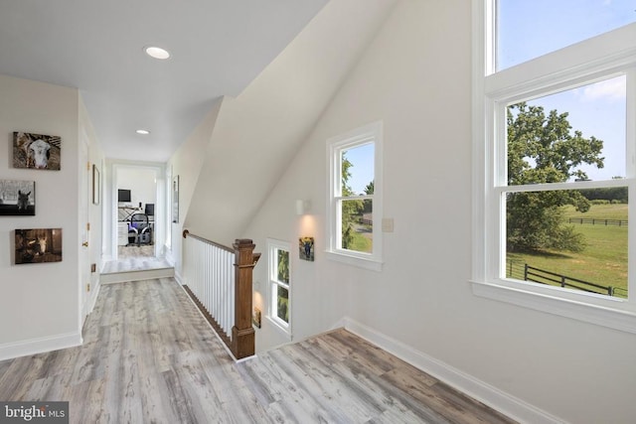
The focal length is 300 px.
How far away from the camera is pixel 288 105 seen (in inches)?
130

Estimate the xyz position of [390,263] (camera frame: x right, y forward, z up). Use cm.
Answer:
(64, 263, -46)

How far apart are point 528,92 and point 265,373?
2.61 metres

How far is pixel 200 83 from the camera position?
2.77 meters

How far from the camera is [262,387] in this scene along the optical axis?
2.06 metres

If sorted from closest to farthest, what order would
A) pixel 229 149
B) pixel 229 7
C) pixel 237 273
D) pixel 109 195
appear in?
pixel 229 7 → pixel 237 273 → pixel 229 149 → pixel 109 195

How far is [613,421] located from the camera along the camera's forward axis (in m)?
1.47

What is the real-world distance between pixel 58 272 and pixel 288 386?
245 cm

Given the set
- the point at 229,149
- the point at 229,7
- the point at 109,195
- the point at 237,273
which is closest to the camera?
the point at 229,7

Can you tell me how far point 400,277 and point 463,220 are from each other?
0.75m

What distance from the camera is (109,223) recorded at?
6645mm

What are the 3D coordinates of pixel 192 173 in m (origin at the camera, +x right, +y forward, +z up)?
(-1.82, 4.29, 0.56)

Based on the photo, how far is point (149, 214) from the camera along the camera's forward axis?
415 inches

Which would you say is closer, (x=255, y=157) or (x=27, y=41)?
(x=27, y=41)

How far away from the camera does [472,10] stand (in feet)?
6.57

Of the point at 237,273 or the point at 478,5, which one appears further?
the point at 237,273

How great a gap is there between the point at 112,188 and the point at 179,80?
512 cm

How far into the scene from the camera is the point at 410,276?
2441 mm

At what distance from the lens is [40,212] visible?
2.70 m

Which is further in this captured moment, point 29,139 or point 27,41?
point 29,139

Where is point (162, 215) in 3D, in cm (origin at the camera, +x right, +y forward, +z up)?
(-383, 728, -10)

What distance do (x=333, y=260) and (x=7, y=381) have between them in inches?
112

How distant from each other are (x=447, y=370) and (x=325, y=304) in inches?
63.5
